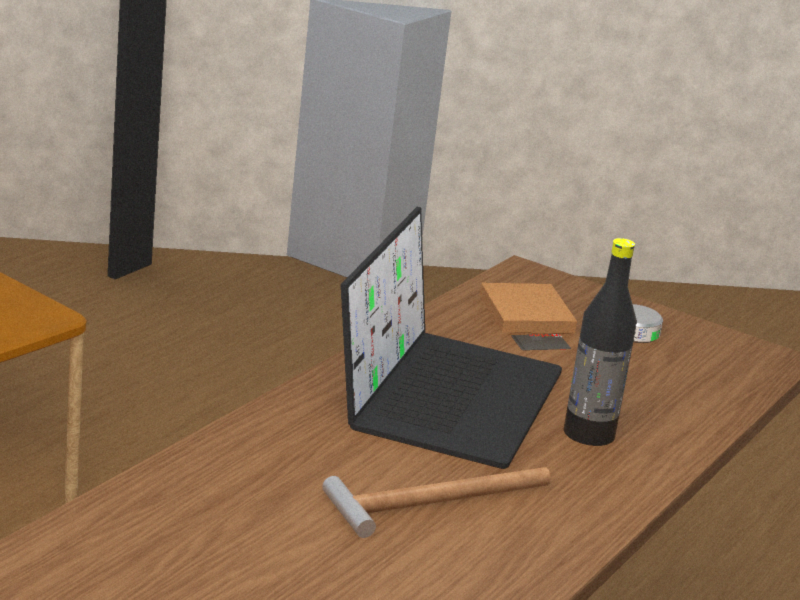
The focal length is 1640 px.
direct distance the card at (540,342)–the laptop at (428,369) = 0.8 feet
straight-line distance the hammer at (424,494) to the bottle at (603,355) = 1.1 feet
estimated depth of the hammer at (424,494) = 7.0 feet
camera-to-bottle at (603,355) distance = 7.5 feet
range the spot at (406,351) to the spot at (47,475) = 4.9 feet
